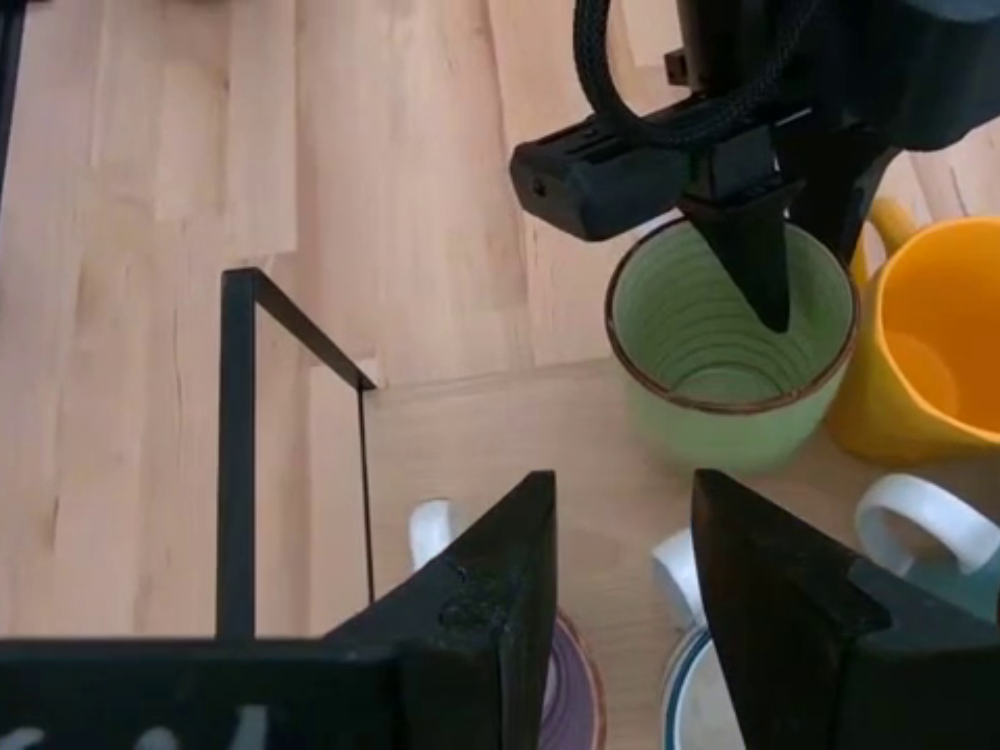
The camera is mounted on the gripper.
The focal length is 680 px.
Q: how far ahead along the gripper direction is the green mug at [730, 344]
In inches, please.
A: Something like 7.6 inches.
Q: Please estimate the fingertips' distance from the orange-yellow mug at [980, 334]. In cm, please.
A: Distance is 27.3 centimetres.
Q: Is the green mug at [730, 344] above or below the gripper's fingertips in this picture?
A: In the picture, the green mug at [730, 344] is above the gripper's fingertips.
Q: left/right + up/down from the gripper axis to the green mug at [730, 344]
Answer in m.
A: Aligning the claw with the green mug at [730, 344] in the gripper frame takes 0.062 metres to the right and 0.036 metres down.
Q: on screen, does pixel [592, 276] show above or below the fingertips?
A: Pixel [592, 276] appears above the fingertips in the image.
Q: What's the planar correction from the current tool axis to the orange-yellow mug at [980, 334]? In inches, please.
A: Move 7.1 inches to the right and 1.3 inches down.
